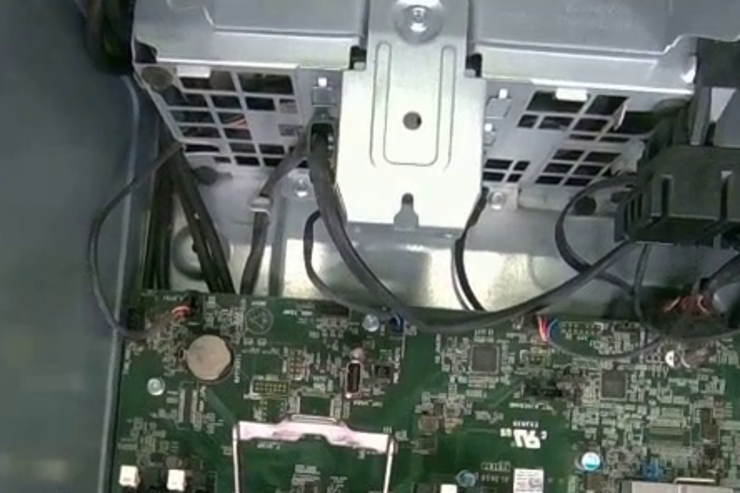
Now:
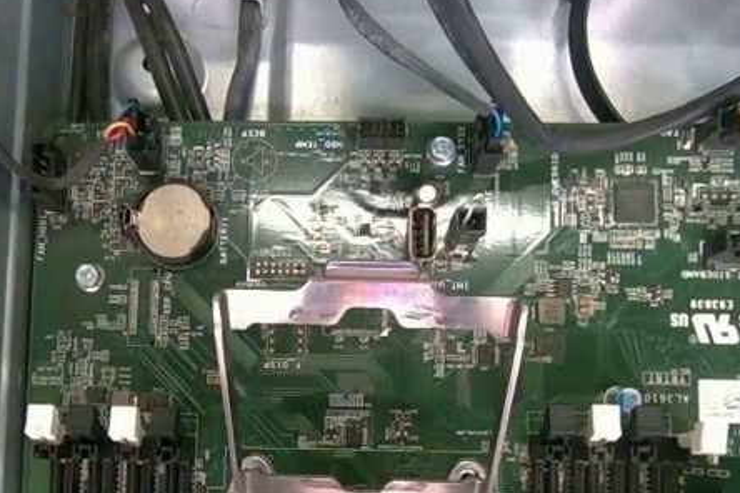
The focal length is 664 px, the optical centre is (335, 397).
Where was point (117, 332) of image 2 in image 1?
[171, 420]
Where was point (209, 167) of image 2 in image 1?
[230, 322]
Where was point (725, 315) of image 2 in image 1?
[533, 431]
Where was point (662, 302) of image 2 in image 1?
[496, 421]
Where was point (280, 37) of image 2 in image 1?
[279, 230]
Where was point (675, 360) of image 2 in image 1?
[502, 456]
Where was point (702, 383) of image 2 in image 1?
[517, 471]
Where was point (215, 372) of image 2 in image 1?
[229, 449]
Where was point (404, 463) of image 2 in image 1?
out of view
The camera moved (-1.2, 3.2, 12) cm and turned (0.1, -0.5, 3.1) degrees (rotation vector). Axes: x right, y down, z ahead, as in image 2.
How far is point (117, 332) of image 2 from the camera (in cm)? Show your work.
Match in image 1: (171, 420)
Lens distortion: small
Without the rotation = (171, 420) rotated by (-0.1, 0.5, -3.1) degrees = (179, 430)
Shift in y = 430 − 332 = 98 px
Pixels from centre = 430 − 397 = 33 px
Depth = (focal length × move down − pixels from centre × move ahead) ÷ shift = (664 × 3.2 − 33 × 12) ÷ 98 = (2124.8 − 396) ÷ 98 = 1728.8 ÷ 98 = 17.6 cm
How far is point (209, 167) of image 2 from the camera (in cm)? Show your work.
Match in image 1: (230, 322)
Lens distortion: small
Without the rotation = (230, 322) rotated by (-0.1, 0.5, -3.1) degrees = (232, 329)
Shift in y = 329 − 167 = 162 px
Pixels from centre = 329 − 397 = -68 px
Depth = (focal length × move down − pixels from centre × move ahead) ÷ shift = (664 × 3.2 − (-68) × 12) ÷ 162 = (2124.8 − (-816)) ÷ 162 = 2940.8 ÷ 162 = 18.2 cm
